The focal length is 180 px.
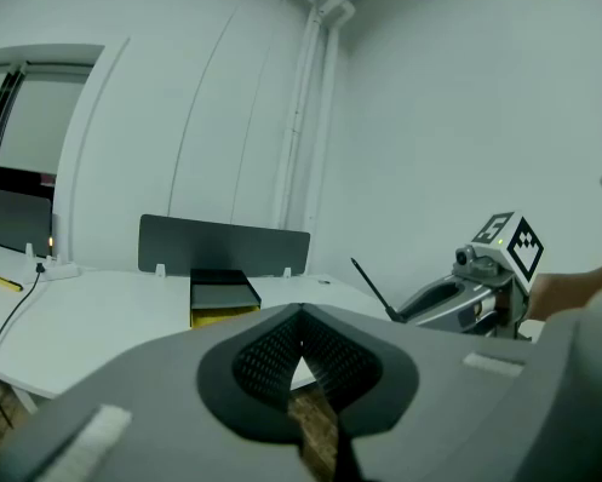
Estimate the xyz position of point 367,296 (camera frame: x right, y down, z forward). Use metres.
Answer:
(0.332, 0.283, 0.890)

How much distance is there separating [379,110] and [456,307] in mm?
1151

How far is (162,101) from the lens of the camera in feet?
1.888

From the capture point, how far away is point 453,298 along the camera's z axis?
0.163 meters

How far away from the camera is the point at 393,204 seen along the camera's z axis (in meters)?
0.833

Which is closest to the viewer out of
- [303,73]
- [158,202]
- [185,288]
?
[185,288]

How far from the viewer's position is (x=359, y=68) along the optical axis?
3.201 ft

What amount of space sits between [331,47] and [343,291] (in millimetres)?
1698

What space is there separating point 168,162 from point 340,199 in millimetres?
952

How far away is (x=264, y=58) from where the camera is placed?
75.7 cm

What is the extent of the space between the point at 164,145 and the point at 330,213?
977 mm

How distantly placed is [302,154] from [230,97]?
517 millimetres

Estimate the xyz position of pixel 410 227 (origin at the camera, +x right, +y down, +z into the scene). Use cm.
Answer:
(49.9, -5.3, 76.6)

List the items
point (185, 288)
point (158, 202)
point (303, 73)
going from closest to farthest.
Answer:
1. point (185, 288)
2. point (158, 202)
3. point (303, 73)

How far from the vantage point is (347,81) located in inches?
41.83

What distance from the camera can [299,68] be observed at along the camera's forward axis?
2.728 ft

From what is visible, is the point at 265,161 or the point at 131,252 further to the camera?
the point at 265,161

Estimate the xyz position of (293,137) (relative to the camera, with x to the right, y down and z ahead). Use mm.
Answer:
(-39, -556, 882)

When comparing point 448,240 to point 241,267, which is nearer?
point 448,240

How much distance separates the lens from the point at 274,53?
2.541 ft

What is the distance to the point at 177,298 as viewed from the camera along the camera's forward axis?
544mm

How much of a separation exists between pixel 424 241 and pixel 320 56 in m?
1.439

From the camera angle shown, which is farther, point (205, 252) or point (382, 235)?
point (382, 235)
